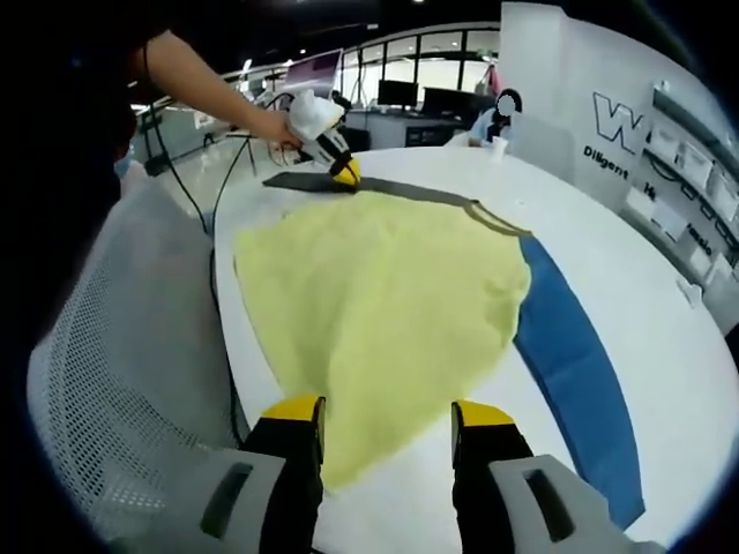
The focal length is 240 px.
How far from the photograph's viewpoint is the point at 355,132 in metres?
2.263

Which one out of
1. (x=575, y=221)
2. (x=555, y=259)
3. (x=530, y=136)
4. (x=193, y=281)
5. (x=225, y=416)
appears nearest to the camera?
(x=225, y=416)

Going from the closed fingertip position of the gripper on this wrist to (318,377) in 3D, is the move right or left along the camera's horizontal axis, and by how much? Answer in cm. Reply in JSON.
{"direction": "left", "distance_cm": 6.2}

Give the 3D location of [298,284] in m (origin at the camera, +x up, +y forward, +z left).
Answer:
(0.004, 0.255, 0.091)

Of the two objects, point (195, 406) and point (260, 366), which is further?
point (260, 366)

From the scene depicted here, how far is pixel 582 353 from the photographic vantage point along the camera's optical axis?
19.5cm

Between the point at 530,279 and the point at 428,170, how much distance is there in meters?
0.422

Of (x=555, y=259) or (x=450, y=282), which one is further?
(x=555, y=259)

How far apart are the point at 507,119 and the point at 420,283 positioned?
6.912 feet

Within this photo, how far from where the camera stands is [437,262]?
0.955ft

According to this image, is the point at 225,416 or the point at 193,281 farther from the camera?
the point at 193,281

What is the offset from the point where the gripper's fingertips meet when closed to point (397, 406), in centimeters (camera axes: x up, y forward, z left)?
(-3.4, 4.0, 0.0)

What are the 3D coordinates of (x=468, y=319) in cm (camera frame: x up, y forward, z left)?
(-3.1, 22.9, -8.5)

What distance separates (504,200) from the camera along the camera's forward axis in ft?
1.522

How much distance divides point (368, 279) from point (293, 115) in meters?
0.273

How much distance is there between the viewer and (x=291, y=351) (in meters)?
0.198

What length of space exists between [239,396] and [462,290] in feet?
0.800

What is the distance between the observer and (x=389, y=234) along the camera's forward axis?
32.6 centimetres

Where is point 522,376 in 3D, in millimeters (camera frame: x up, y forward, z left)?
(-81, 185, -127)

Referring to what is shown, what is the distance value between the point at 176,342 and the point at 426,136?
2453 mm

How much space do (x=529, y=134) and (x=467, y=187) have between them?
0.906 metres

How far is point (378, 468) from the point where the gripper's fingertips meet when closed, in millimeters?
70

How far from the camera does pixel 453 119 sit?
6.623ft

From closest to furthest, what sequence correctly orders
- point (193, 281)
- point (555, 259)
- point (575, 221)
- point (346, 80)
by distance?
point (193, 281) → point (555, 259) → point (575, 221) → point (346, 80)

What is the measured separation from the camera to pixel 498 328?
0.218m

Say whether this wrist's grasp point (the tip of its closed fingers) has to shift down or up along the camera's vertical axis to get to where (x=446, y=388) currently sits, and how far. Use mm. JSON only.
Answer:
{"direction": "down", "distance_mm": 25}

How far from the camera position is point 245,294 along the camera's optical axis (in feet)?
0.803
